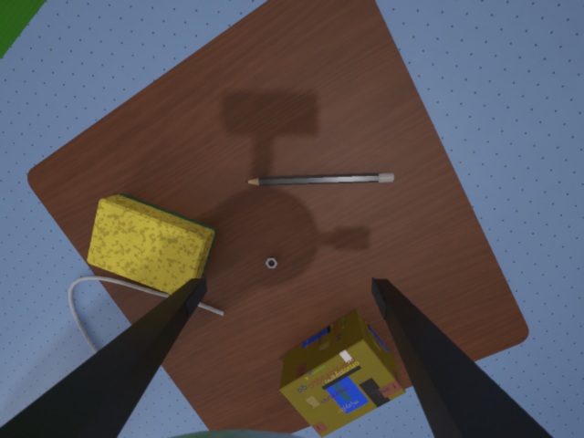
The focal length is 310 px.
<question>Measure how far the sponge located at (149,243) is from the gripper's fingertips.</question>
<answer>About 14 centimetres</answer>
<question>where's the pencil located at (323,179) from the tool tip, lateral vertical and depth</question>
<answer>Right 3 centimetres / up 5 centimetres / forward 9 centimetres</answer>
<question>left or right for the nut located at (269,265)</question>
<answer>Left</answer>
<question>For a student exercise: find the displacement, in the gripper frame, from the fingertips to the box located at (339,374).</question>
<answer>Right 4 centimetres / down 11 centimetres / forward 5 centimetres</answer>
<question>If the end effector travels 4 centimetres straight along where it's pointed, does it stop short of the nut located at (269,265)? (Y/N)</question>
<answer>Y</answer>
